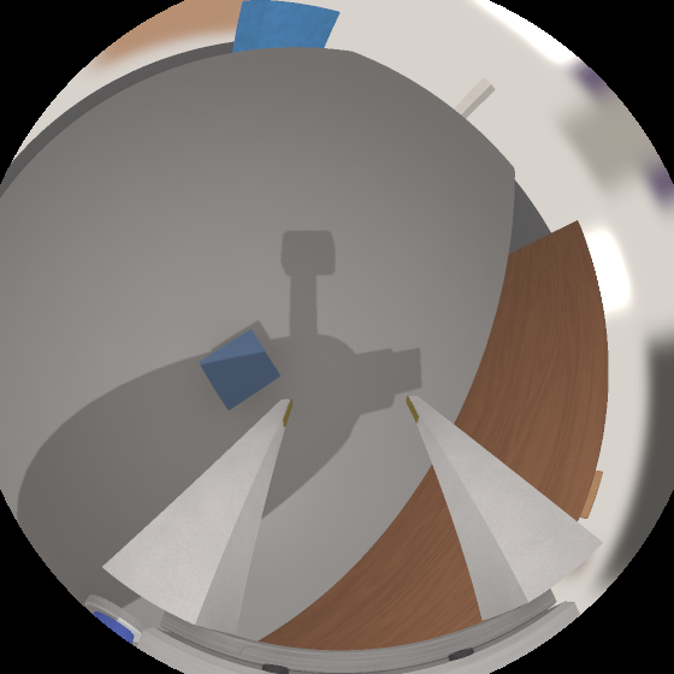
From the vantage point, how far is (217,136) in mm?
167

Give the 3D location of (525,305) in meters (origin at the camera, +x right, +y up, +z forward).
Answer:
(0.644, 0.109, 0.597)

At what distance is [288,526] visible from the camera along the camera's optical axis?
0.438ft

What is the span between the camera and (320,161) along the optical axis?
0.201 meters

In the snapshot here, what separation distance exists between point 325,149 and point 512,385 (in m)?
0.647

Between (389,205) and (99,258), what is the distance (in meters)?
0.293

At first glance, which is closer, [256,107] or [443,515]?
[256,107]

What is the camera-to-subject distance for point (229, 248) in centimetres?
15.6

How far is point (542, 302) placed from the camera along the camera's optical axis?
526 millimetres

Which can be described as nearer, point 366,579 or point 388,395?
point 388,395

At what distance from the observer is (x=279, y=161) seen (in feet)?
0.607

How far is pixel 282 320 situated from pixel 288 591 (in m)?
0.253

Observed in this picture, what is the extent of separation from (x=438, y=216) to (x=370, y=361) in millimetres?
213

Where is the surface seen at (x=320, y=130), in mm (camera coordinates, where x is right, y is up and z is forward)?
(-21, 268, 214)

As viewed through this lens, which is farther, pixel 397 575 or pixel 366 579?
pixel 366 579

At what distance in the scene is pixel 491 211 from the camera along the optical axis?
1.032 feet

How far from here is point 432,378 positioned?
19.7 centimetres
